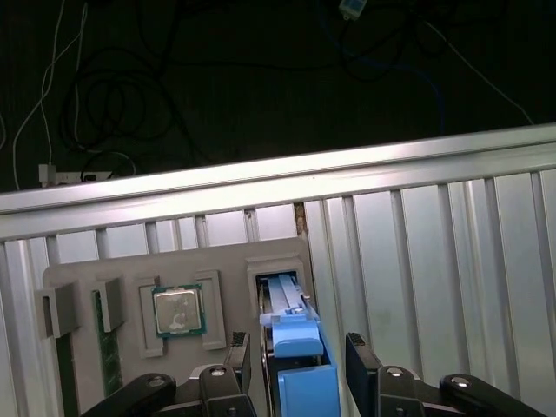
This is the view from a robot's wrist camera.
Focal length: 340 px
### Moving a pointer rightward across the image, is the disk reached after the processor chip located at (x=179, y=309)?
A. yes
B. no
A

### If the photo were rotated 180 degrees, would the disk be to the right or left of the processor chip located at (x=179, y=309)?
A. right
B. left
B

